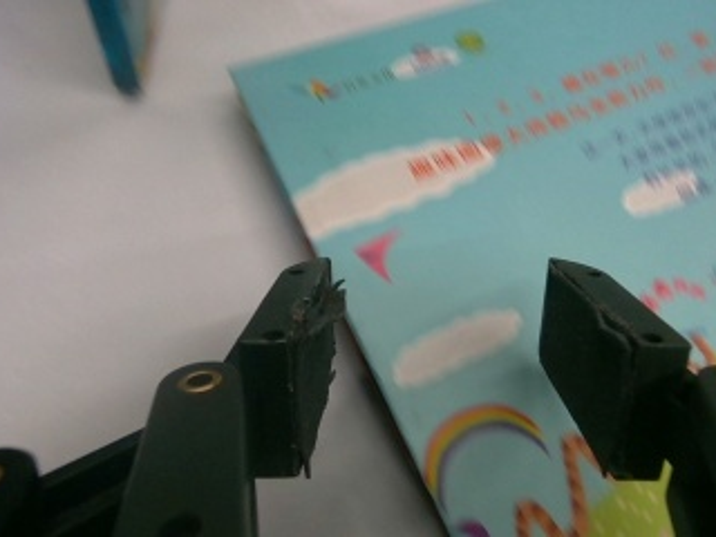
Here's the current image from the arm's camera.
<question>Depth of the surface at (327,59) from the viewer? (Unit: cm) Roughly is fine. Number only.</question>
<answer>16</answer>
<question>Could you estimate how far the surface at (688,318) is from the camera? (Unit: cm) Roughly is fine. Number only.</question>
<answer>10</answer>
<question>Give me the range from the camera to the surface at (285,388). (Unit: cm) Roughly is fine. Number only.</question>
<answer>7</answer>
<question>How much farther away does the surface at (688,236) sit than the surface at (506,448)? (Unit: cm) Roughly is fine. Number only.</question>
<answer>3</answer>
